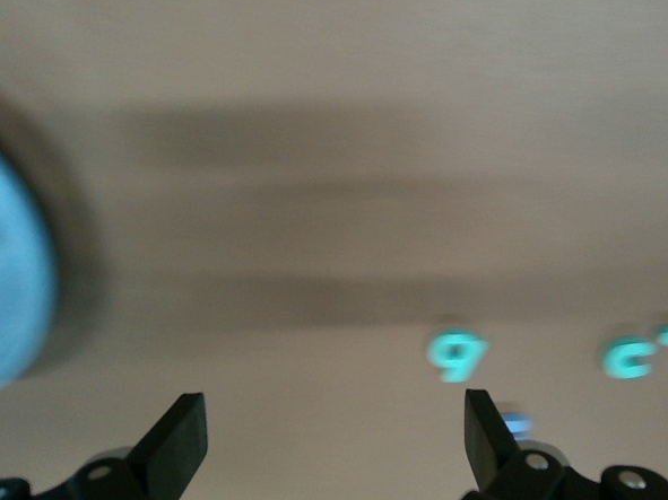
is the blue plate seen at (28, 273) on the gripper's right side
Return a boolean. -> false
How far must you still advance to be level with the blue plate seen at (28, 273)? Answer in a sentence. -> The along-axis distance from the fingertips to the blue plate seen at (28, 273) works out to 7.9cm.
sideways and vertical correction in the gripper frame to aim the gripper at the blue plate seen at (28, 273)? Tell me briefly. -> It's 17.6cm left and 3.3cm up.
